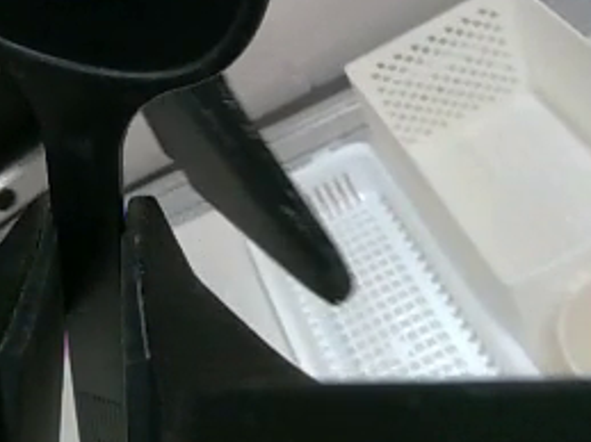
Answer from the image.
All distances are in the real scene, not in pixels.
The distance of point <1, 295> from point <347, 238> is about 21 inches.
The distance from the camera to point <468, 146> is 25 inches.
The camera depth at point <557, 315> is 18 inches.
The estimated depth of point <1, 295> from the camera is 4 inches.
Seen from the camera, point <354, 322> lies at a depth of 23 inches.
